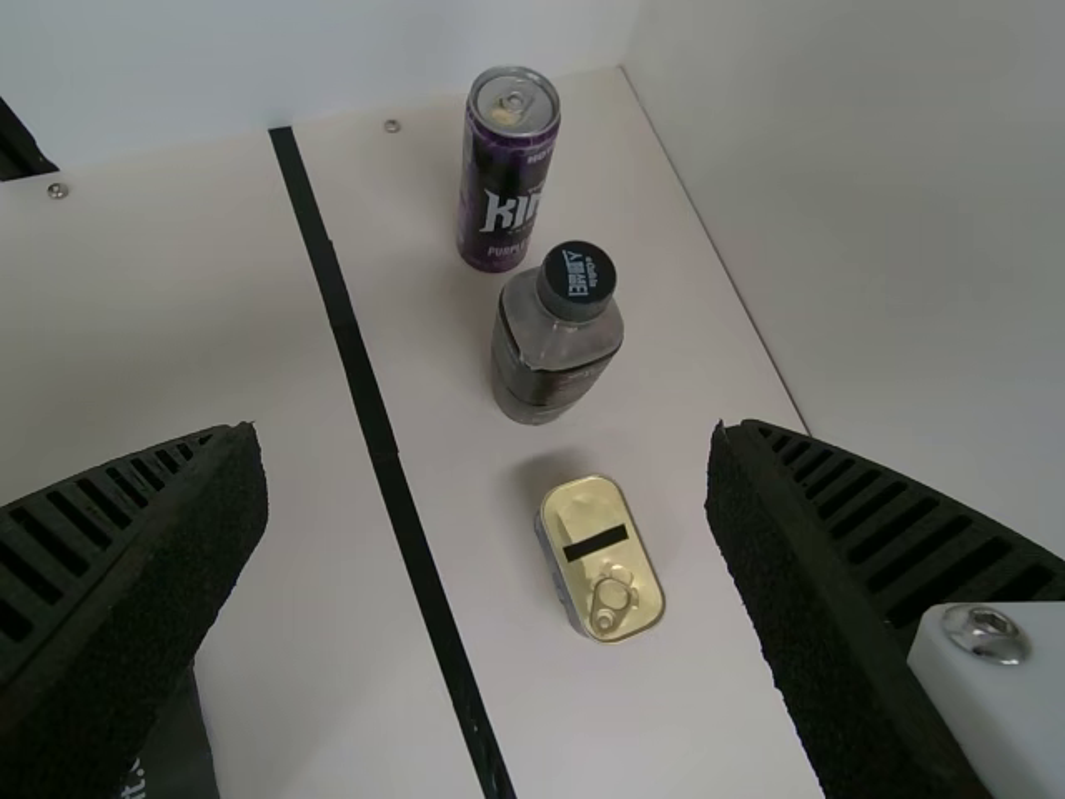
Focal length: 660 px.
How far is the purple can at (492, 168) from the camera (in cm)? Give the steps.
Physical size ≈ 5.3 cm
Endpoints: (462, 166), (545, 172)
Apparent size = √((545 − 462)² + (172 − 166)²) = 83 px
Distance = focal length × physical size ÷ apparent size = 660 × 5.3 ÷ 83 = 42.1 cm
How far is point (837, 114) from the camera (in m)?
0.399
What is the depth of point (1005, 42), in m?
0.300
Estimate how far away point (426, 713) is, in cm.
40.4
